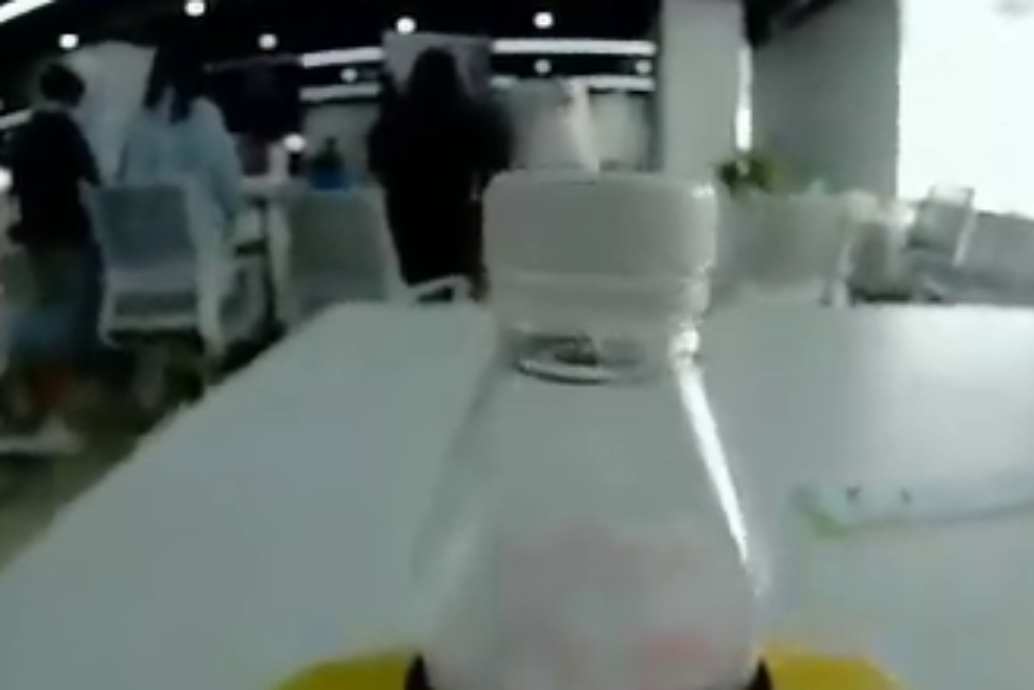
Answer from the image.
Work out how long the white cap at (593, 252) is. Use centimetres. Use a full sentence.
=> In the real world, the longest dimension of the white cap at (593, 252) is about 3.1 cm.
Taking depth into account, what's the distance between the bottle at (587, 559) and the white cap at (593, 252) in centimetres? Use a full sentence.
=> Going straight from the bottle at (587, 559) to the white cap at (593, 252) covers 3.9 cm.
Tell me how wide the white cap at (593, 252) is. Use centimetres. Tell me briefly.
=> For the white cap at (593, 252), the width is 2.0 cm.
